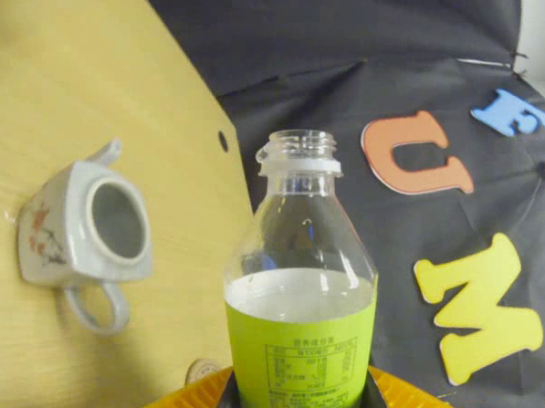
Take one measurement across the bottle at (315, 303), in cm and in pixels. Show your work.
Real size ≈ 5.5 cm
Opposite edges: (225, 303), (375, 303)
Size in pixels = 375 − 225 = 150 px
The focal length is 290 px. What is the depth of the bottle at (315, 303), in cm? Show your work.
Depth = focal length × real size ÷ size in pixels = 290 × 5.5 ÷ 150 = 10.6 cm
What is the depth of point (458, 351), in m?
0.56
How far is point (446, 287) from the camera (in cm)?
63.2
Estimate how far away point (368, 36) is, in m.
0.81
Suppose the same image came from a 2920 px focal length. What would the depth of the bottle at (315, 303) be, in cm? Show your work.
Depth = focal length × real size ÷ size in pixels = 2920 × 5.5 ÷ 150 = 107.1 cm
